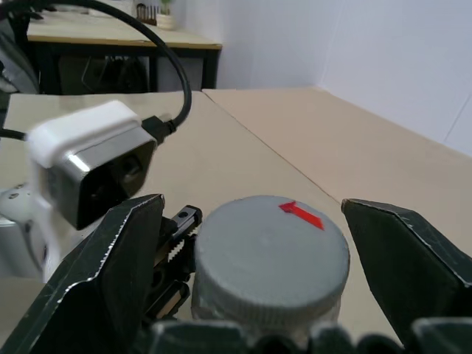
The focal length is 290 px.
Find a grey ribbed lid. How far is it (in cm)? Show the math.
Location: (269, 258)
Edges: (194, 251), (346, 281)
Apparent size = √((346 - 194)² + (281 - 251)²) = 155 px
True size ≈ 4.1 cm
Depth = focal length · true size / apparent size = 290 · 4.1 / 155 = 7.7 cm
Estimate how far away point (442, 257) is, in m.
0.061
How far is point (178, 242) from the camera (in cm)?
15.2
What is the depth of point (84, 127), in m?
0.115
